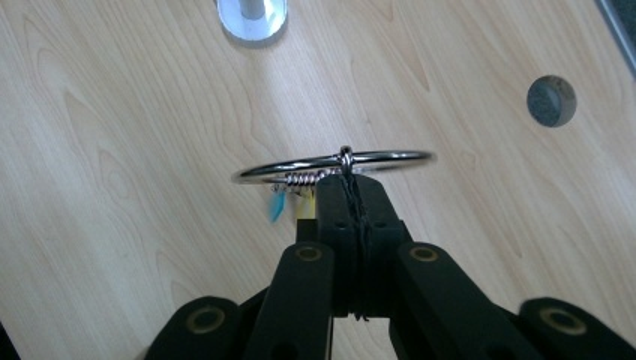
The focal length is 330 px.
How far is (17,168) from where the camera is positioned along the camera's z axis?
10.45 inches

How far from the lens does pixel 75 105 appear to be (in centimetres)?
27.1

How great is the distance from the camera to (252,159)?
11.11 inches

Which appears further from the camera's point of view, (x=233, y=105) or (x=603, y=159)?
(x=603, y=159)

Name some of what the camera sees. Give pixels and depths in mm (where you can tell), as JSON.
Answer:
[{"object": "small dark grey round disc", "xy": [552, 99], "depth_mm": 309}, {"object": "charms", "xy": [278, 203], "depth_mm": 283}, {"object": "thin silver bangle", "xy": [330, 162]}]

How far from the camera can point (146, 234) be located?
0.891 ft

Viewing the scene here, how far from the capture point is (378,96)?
0.292m

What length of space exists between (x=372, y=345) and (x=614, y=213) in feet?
0.854

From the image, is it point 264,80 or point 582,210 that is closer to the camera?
point 264,80

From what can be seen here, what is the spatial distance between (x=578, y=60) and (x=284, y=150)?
11.45 inches

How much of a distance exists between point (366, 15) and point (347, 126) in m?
0.103

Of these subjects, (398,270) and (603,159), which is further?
(603,159)

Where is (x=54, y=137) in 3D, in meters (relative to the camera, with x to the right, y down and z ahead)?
(-0.218, -0.035, 0.269)

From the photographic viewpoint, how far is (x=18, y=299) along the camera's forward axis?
0.263m

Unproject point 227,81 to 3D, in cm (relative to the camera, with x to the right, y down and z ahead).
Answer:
(-7.8, -8.5, 28.2)

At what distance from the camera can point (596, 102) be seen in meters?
0.308

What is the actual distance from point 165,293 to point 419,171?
243 millimetres

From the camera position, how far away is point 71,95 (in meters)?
0.271
